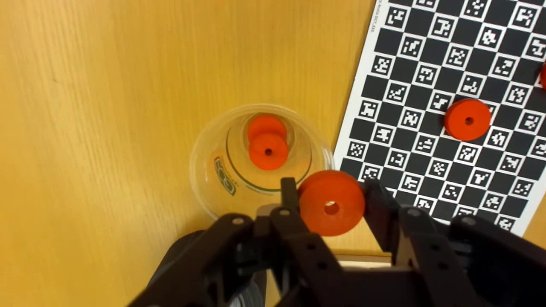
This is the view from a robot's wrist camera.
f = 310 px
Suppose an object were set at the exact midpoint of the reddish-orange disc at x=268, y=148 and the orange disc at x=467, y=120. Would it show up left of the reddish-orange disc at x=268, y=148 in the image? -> no
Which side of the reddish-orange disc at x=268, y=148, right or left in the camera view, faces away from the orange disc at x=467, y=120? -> left
